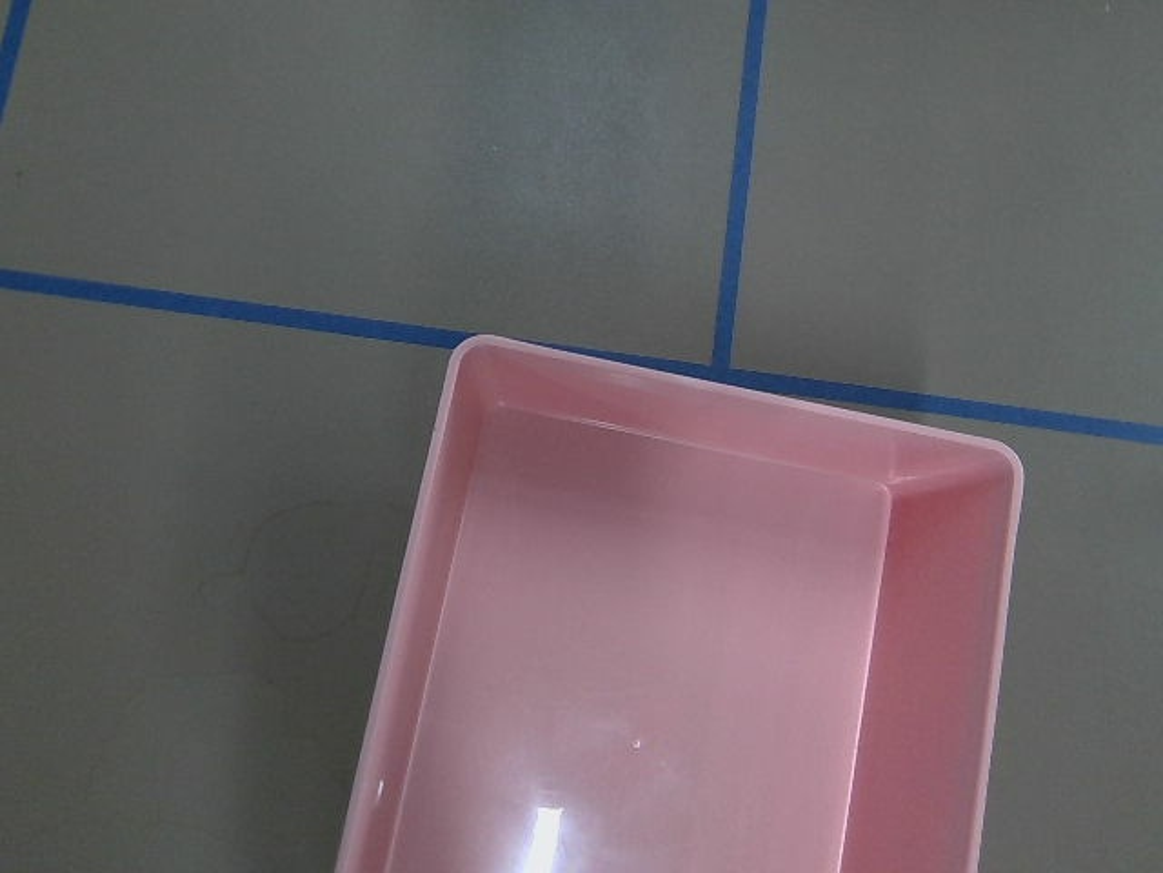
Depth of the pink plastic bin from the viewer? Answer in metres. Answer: 0.435 m
